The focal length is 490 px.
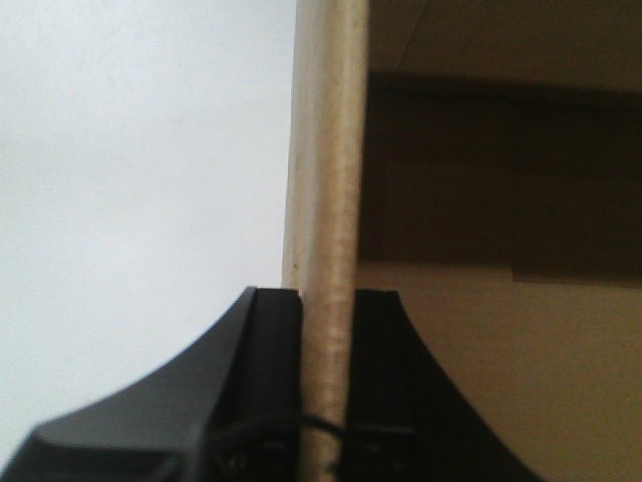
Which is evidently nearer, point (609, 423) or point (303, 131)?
point (303, 131)

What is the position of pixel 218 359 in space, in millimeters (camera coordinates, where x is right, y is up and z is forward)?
(-15, -24, 83)

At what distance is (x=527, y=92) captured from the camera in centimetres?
34.3

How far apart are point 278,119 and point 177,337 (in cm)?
17.0

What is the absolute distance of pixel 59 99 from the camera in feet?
1.162

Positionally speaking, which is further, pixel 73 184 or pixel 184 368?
pixel 73 184

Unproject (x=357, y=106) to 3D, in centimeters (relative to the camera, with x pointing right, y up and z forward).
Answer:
(0.9, 2.1, 9.2)

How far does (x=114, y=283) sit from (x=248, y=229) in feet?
0.322

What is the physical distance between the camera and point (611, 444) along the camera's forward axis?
308 millimetres

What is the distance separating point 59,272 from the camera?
34.1 centimetres

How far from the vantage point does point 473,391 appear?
1.018ft

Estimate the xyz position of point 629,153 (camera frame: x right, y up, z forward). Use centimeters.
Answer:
(23.6, 4.9, 36.8)

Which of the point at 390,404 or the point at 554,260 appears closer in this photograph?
the point at 390,404

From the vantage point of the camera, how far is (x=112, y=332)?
0.335 m

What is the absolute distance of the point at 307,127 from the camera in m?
0.143

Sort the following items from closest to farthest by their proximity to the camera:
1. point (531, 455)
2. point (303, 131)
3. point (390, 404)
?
point (390, 404) < point (303, 131) < point (531, 455)

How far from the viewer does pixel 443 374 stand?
0.290ft

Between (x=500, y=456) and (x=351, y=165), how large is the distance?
0.051 m

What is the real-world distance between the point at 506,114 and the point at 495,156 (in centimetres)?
3.3

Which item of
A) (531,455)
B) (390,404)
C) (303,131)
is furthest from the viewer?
(531,455)

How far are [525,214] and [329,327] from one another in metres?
0.295

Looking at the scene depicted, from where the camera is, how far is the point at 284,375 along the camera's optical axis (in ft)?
0.281

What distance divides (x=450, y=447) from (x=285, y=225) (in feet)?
0.862
